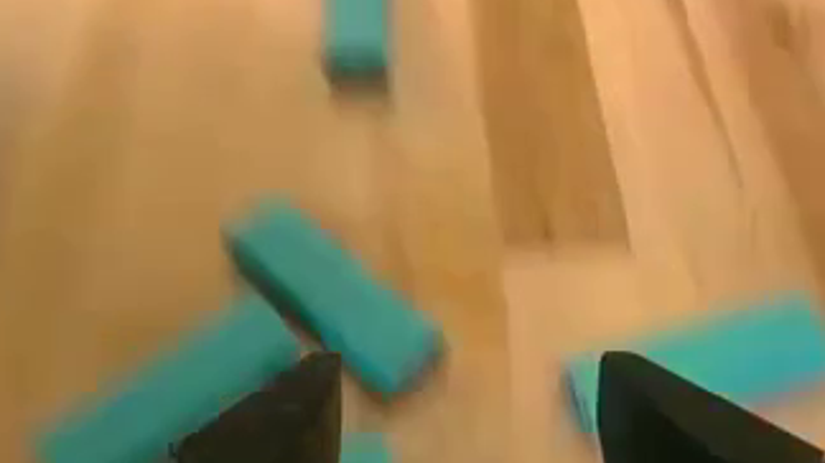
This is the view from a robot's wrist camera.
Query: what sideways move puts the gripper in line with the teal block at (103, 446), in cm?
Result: Left 8.7cm.
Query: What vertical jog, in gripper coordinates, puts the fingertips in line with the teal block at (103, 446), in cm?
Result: Down 7.0cm.
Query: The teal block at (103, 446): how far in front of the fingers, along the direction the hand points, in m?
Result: Approx. 0.092m.
